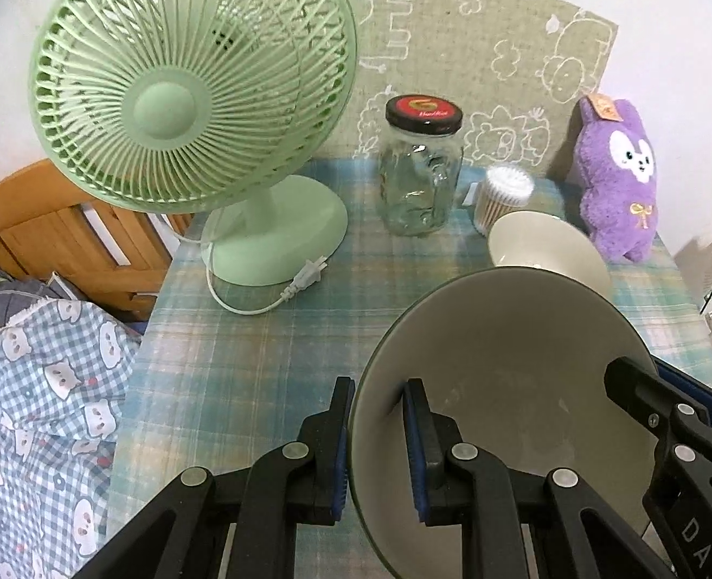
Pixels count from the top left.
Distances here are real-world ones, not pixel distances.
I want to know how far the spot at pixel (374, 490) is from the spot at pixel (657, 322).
410 mm
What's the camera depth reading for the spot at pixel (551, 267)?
290 mm
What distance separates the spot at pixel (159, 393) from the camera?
258 mm
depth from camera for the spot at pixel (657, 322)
280 mm
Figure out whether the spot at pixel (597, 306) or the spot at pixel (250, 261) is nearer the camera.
the spot at pixel (597, 306)
